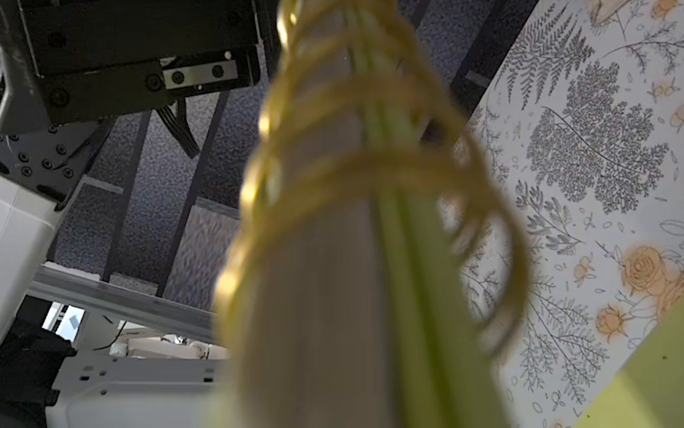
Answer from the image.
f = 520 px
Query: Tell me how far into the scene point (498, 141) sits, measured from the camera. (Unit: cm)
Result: 53.7 cm
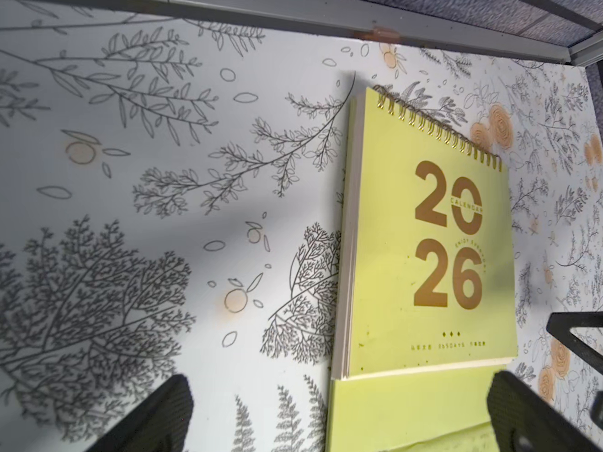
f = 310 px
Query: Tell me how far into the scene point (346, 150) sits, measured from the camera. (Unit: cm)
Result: 16.7 cm
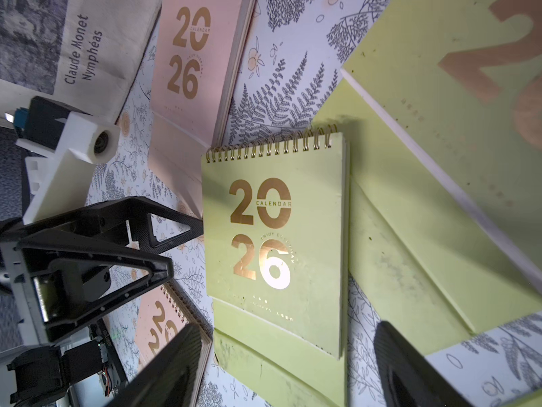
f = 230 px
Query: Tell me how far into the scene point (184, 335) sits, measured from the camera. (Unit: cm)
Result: 8.5 cm
